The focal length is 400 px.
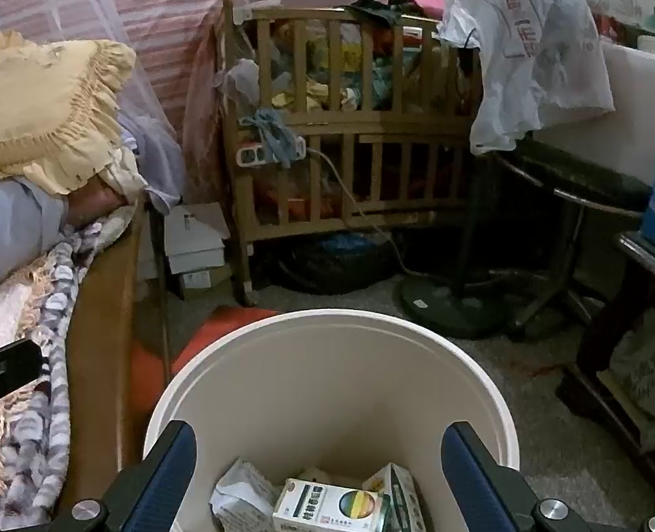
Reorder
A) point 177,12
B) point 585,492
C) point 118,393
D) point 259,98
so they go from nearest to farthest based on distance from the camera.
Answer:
1. point 118,393
2. point 585,492
3. point 259,98
4. point 177,12

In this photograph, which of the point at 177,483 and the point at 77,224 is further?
the point at 77,224

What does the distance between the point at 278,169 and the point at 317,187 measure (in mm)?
120

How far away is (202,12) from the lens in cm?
130.9

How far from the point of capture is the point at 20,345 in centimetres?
13.1

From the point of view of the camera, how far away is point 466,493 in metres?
0.09

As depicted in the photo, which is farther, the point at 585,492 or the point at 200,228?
the point at 200,228

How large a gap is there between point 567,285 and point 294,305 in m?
0.84

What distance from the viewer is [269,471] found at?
1.376ft

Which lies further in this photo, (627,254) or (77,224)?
(627,254)

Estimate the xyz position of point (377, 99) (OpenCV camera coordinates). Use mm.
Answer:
(137, -456, 1028)

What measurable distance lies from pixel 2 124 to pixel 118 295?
1.057 ft

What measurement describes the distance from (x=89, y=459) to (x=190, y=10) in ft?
5.29

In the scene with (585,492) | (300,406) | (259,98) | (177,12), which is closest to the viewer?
(300,406)

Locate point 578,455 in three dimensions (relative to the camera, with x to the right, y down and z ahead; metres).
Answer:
(0.570, 0.398, 0.697)

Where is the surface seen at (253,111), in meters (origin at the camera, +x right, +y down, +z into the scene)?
(-0.177, -0.388, 0.939)

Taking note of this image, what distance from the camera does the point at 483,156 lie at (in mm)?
983

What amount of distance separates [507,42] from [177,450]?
931 mm

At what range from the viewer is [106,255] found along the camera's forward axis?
49.6cm

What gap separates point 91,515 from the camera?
64 mm

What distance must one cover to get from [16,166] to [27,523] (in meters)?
0.46

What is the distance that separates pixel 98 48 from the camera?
1.881 ft

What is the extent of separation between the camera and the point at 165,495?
8.5 cm
